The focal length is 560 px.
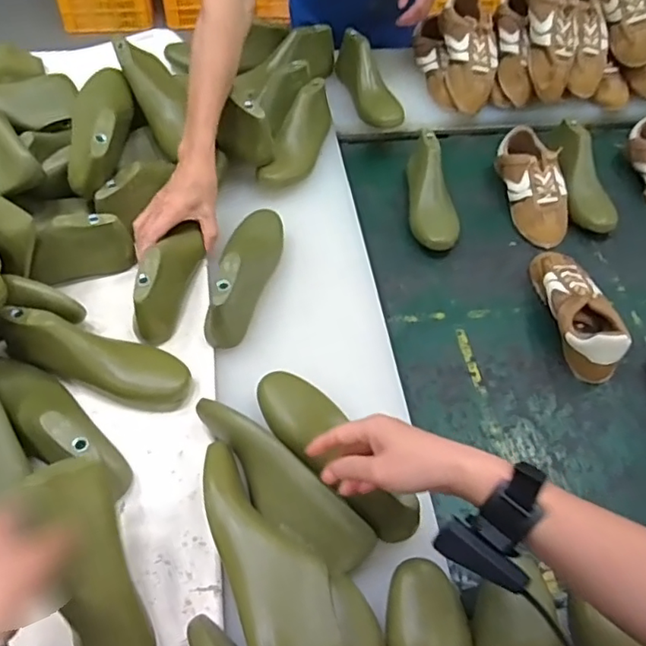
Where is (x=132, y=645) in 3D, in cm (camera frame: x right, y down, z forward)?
(-16.3, 27.5, 44.2)

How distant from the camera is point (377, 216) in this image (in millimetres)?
963

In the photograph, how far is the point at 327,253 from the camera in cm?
83.4

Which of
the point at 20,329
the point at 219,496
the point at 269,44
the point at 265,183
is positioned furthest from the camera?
the point at 269,44

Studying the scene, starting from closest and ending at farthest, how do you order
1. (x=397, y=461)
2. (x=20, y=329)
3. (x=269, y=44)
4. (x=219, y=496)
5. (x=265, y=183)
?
1. (x=397, y=461)
2. (x=219, y=496)
3. (x=20, y=329)
4. (x=265, y=183)
5. (x=269, y=44)

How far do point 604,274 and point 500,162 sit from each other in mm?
263

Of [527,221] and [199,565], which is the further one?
[527,221]

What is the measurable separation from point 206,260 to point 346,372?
10.67 inches

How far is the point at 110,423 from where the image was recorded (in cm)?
63.8

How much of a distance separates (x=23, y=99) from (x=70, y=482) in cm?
70.8

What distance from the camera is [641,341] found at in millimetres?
830

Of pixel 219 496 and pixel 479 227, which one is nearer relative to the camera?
pixel 219 496

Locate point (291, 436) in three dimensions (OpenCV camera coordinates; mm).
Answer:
(-37, 129, 613)

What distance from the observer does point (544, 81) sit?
1.05 meters

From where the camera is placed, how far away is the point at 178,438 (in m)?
0.63

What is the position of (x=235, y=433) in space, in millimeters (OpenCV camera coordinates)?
(-92, 118, 573)

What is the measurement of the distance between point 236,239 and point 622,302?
1.916 ft

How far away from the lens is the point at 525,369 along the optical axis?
0.78 meters

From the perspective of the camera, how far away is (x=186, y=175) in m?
0.78

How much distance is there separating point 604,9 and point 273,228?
765 millimetres

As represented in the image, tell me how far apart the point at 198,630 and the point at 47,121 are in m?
0.80

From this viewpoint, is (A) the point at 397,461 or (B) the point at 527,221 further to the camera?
(B) the point at 527,221

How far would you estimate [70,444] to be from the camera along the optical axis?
0.54 m
